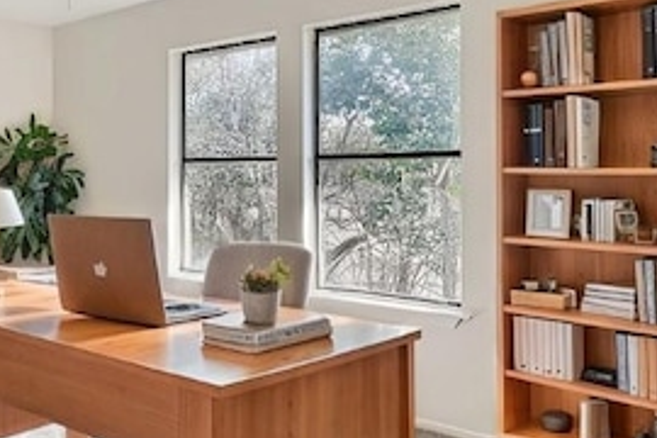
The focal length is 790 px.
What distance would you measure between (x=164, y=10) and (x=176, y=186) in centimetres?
111

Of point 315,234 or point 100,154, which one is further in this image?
point 100,154

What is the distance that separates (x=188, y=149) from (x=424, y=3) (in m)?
1.79

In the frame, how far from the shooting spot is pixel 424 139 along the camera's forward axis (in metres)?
3.93

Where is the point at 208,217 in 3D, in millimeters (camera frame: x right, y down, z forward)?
(-752, -10, 4847)

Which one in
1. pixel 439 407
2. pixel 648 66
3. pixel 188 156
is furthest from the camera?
pixel 188 156

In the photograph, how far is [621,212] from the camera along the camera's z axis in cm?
316

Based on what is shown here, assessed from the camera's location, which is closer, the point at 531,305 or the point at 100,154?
the point at 531,305

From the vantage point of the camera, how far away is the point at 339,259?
427 centimetres

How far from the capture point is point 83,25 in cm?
534

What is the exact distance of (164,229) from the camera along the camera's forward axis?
492 centimetres

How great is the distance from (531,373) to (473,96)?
121cm

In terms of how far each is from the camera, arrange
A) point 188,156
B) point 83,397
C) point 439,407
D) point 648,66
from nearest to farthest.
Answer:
point 83,397, point 648,66, point 439,407, point 188,156

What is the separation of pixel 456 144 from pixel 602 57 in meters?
0.76

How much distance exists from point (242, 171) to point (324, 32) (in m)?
0.95

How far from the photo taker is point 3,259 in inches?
203

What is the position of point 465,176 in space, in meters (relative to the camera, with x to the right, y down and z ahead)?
(0.58, -0.20, 3.74)

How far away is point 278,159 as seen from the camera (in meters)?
4.38

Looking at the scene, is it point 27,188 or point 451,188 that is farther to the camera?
point 27,188

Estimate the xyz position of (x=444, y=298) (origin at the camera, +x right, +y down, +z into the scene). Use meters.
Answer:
(0.51, 0.36, 3.92)

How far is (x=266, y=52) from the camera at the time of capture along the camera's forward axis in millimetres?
4492

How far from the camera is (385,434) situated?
2215 millimetres

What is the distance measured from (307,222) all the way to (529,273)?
1232 mm
